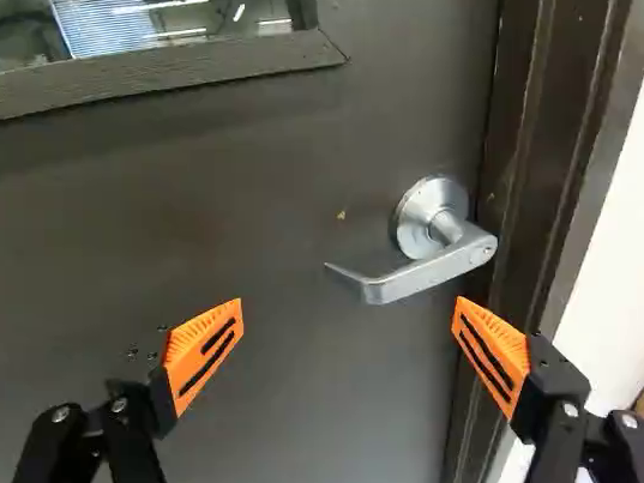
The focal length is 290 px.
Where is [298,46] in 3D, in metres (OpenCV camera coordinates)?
(-0.014, -0.120, 0.174)

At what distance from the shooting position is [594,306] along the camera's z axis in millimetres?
347

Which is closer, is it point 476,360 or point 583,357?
point 476,360

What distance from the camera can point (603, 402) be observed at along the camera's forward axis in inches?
24.40

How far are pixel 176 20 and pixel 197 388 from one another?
19.9 centimetres

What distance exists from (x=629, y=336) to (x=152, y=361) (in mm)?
717

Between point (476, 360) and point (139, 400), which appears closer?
point (139, 400)

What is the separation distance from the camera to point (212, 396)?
28.1 cm

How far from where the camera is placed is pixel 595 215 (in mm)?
231

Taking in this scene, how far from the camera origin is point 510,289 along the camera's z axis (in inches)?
11.90

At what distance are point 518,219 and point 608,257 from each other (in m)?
0.14

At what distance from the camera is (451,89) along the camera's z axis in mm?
232

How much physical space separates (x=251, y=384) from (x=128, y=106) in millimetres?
256

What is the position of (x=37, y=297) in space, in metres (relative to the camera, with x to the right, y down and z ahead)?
(-0.182, 0.036, 0.193)

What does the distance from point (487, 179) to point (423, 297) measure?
150mm

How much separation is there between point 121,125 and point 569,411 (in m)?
0.25

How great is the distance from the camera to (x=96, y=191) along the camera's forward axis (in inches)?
7.07

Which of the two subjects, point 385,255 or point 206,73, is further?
point 385,255

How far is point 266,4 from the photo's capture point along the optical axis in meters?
0.17

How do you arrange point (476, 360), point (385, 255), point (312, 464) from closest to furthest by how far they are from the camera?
point (476, 360) → point (385, 255) → point (312, 464)

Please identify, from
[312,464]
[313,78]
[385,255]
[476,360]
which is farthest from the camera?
[312,464]

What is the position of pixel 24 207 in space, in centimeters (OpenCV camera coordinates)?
(-16.9, -1.9, 17.0)

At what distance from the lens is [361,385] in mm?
362
